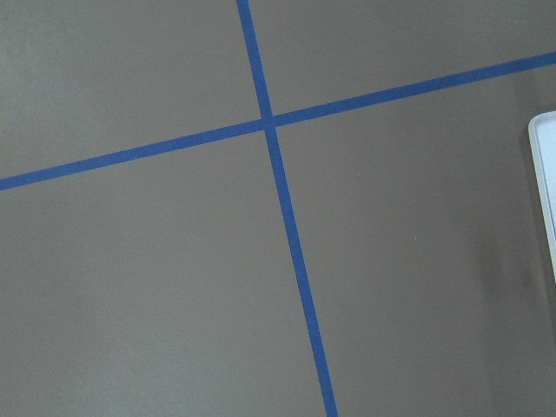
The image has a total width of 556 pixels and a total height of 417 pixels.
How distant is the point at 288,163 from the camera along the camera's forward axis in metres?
0.367

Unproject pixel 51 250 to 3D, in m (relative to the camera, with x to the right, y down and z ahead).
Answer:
(-0.214, 0.038, 0.381)

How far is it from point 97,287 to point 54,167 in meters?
0.121

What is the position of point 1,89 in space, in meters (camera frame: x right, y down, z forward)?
(-0.263, -0.115, 0.382)

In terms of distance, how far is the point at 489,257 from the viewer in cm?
35.8

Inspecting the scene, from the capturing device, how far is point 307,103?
14.38 inches

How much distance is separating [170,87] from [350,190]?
19.0 cm

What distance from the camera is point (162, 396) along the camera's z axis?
1.238 feet

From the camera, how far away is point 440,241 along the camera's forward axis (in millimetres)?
360

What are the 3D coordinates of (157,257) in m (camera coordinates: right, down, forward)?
(-0.112, 0.043, 0.375)

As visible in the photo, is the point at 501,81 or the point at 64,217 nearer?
the point at 501,81

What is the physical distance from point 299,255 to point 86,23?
0.963 feet

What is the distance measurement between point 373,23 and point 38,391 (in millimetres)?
464

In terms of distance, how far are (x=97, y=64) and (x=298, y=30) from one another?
18.8 centimetres

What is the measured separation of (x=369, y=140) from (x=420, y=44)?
0.096 m

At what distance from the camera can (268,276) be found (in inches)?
14.56

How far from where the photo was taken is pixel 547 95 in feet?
1.158

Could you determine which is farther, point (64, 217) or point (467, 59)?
point (64, 217)

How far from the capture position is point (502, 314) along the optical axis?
0.358 metres

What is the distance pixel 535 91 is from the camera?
0.353 meters
